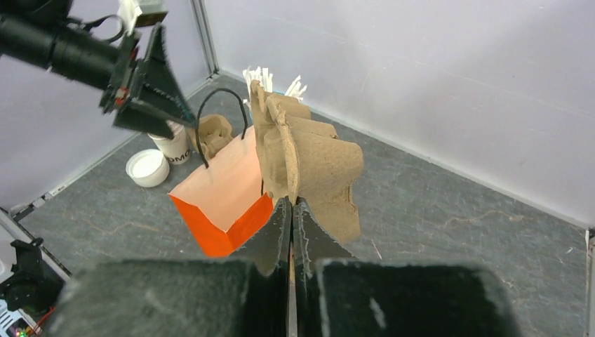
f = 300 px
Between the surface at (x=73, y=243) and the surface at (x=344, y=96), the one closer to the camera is the surface at (x=73, y=243).
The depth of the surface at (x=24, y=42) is 11.8 in.
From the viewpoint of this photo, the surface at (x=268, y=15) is 32.6 in away.
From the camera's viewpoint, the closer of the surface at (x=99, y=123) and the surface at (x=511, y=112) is the surface at (x=511, y=112).
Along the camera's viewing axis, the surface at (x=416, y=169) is 31.0 in out.
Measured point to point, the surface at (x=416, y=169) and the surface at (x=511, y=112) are 9.5 in apart.
